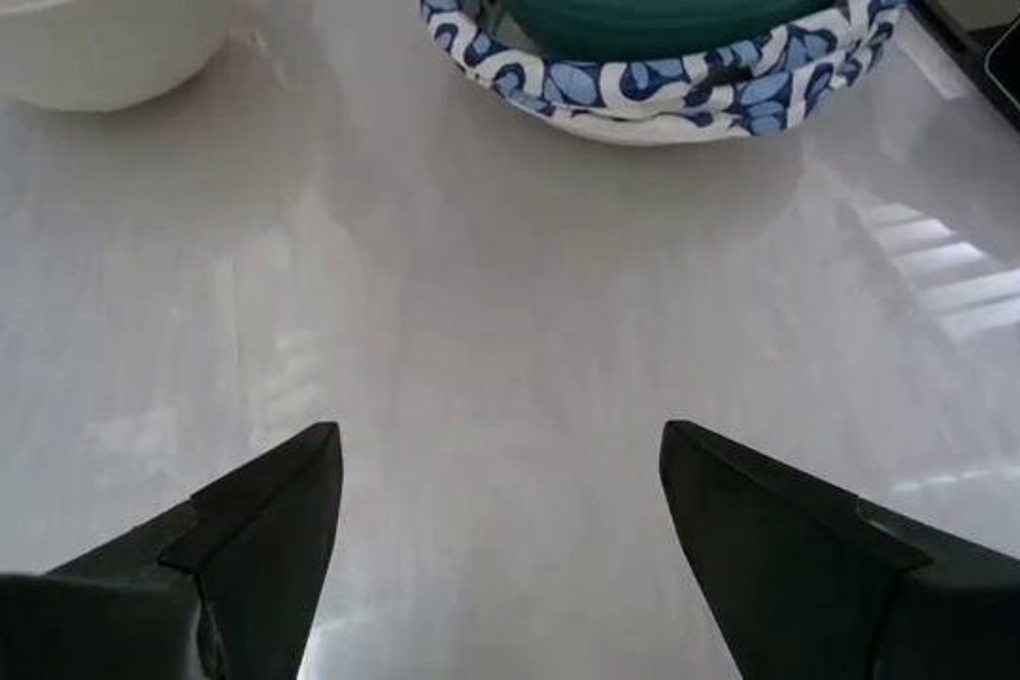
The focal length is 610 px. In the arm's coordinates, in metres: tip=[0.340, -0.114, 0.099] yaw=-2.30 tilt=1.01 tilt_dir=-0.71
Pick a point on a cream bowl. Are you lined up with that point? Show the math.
Cream bowl: at (59, 46)
Where the gripper would land if it went straight down: (490, 597)
Gap right in the picture ≈ -0.156 m
Gap up in the picture ≈ 0.180 m
Picture right, in the arm's axes = (cos(yaw), sin(yaw)) = (cos(-2.30), sin(-2.30)) = (-0.666, -0.746)
Picture up, in the arm's axes = (-sin(yaw), cos(yaw)) = (0.746, -0.666)
Move = gap right × picture right + gap up × picture up = -0.156 × (-0.666, -0.746) + 0.180 × (0.746, -0.666) = (0.238, -0.004) m
New position = tip + move = (0.340, -0.114) + (0.238, -0.004) = (0.578, -0.118) m
Distance to move = √(0.238² + (-0.004)²) = 0.238 m
Lined up (within 0.02 m)? 0.238 ≥ 0.02, so no
